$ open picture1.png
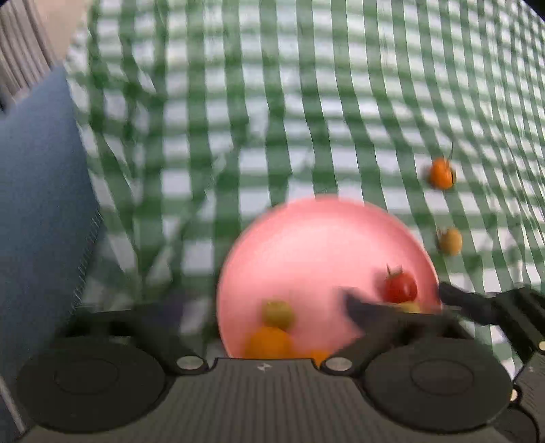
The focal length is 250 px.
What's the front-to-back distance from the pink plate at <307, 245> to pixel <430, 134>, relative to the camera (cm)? 9 centimeters
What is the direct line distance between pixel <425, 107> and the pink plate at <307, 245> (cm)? 35 centimeters
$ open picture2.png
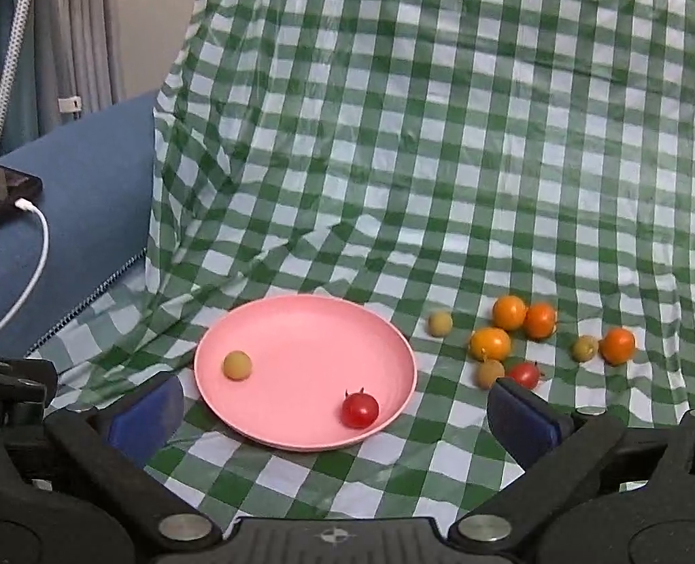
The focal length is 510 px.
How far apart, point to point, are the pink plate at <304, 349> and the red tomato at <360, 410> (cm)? 11 centimeters
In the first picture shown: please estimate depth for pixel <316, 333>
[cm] 19 centimeters
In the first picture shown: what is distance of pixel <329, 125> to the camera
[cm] 33 centimeters
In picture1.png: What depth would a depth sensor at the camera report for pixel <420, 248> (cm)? 21 centimeters
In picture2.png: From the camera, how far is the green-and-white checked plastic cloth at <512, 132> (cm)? 69 centimeters
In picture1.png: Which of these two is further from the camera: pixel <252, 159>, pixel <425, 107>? pixel <425, 107>
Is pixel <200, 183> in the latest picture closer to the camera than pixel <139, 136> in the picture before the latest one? no
